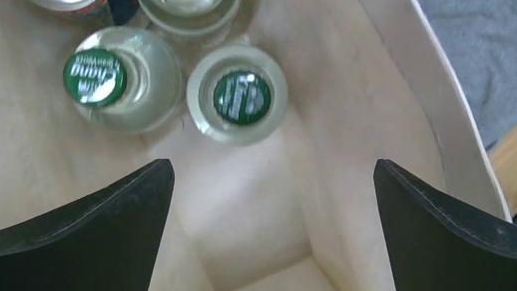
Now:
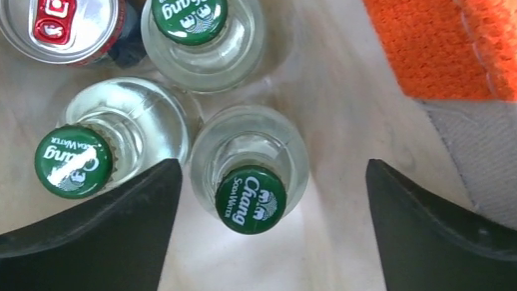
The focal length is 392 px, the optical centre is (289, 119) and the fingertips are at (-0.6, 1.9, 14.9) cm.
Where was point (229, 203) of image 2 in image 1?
[224, 102]
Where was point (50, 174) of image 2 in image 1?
[77, 87]
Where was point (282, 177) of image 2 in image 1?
[267, 82]
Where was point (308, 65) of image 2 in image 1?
[277, 7]
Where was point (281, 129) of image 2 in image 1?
[262, 59]
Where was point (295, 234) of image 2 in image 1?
[283, 160]
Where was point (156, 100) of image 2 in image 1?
[153, 43]
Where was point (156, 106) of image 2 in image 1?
[154, 47]
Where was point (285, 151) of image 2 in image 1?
[267, 73]
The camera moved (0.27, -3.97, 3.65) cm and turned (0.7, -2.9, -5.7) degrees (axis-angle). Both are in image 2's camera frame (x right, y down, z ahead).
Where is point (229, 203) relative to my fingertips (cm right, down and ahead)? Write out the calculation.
In image 1: (224, 102)
Lens distortion: small
Corrected for the turn = (224, 102) rotated by (-0.7, 2.9, 5.7) degrees = (246, 102)
Disparity in y = 102 − 203 = -101 px
Pixels from centre = 102 − 119 = -17 px
Depth = (focal length × move down − pixels from centre × move ahead) / disparity = (392 × (-3.97) − (-17) × 3.65) / (-101) = (-1556.24 − (-62.05)) / (-101) = -1494.19 / (-101) = 14.8 cm
Right of the camera = (x − centre x) × depth / focal length = (229 − 289) × 14.8 / 392 = -2.3 cm
Down from the camera = (y − centre y) × depth / focal length = (203 − 119) × 14.8 / 392 = 3.2 cm
Offset = (right, down, depth) − fingertips = (-2.3, 3.2, 14.8) − (-0.6, 1.9, 14.9) = (-1.7, 1.3, -0.1) cm
Between the fingers? yes
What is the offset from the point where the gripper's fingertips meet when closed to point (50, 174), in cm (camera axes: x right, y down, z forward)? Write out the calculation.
In image 1: (77, 87)
Lens distortion: small
Corrected for the turn = (77, 87) rotated by (-0.7, 2.9, 5.7) degrees = (106, 73)
Disparity in y = 73 − 174 = -101 px
Pixels from centre = 73 − 119 = -46 px
Depth = (focal length × move down − pixels from centre × move ahead) / disparity = (392 × (-3.97) − (-46) × 3.65) / (-101) = (-1556.24 − (-167.9)) / (-101) = -1388.34 / (-101) = 13.7 cm
Right of the camera = (x − centre x) × depth / focal length = (50 − 289) × 13.7 / 392 = -8.4 cm
Down from the camera = (y − centre y) × depth / focal length = (174 − 119) × 13.7 / 392 = 1.9 cm
Offset = (right, down, depth) − fingertips = (-8.4, 1.9, 13.7) − (-0.6, 1.9, 14.9) = (-7.8, 0.0, -1.2) cm
Between the fingers? no
